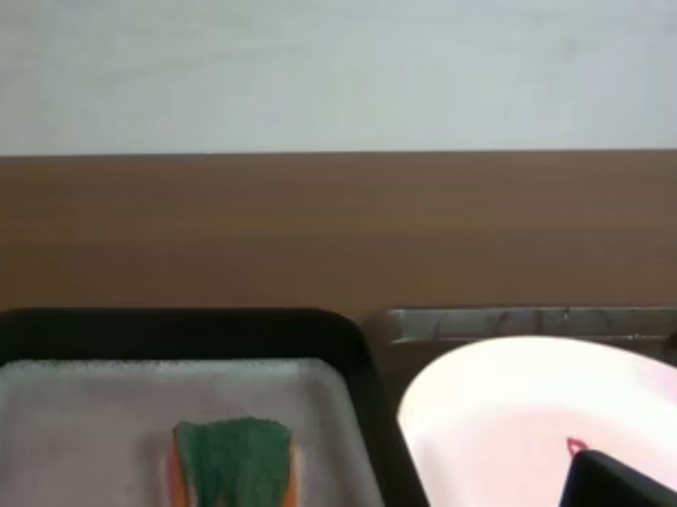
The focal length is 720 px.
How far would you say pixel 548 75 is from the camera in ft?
2.224

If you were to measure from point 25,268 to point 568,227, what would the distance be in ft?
1.305

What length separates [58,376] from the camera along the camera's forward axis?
328 millimetres

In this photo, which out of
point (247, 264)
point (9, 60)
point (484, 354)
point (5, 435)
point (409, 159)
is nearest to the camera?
point (5, 435)

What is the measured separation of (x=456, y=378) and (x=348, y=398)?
2.21 inches

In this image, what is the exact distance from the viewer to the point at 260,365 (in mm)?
359

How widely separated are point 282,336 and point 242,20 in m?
0.317

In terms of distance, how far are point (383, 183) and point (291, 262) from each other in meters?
0.159

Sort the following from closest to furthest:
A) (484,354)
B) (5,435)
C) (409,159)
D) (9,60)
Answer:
1. (5,435)
2. (484,354)
3. (9,60)
4. (409,159)

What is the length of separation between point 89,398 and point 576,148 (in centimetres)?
55.8

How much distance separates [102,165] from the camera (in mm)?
570

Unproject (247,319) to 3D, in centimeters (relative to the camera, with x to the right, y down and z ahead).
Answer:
(-4.6, 3.3, 35.4)

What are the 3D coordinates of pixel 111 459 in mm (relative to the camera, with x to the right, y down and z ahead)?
(-96, 87, 291)

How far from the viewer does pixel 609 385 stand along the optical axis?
1.278ft

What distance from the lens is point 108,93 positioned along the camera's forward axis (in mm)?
568

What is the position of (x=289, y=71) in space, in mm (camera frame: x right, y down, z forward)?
(-43, -154, 604)

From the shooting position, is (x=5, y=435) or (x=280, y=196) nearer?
(x=5, y=435)

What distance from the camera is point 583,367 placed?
393 millimetres

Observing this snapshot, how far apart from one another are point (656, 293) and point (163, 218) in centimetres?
33.4

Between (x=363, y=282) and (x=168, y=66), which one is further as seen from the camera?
(x=168, y=66)

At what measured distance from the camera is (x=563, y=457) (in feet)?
1.153

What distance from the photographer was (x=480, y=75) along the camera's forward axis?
65.9cm

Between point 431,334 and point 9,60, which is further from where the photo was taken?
point 9,60
